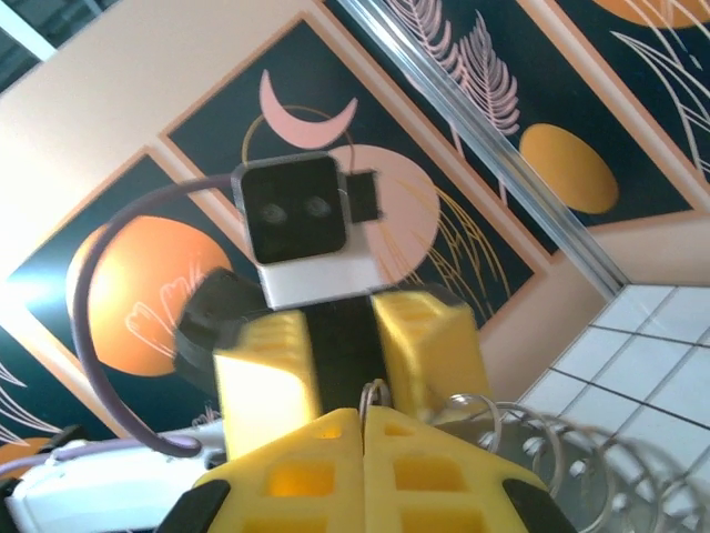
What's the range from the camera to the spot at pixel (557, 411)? 63.2 cm
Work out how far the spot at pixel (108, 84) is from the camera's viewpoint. 70.1 cm
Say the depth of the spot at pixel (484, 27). 59.8 cm
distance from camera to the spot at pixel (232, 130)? 73.0 cm
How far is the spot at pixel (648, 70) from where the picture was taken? 46.4 cm
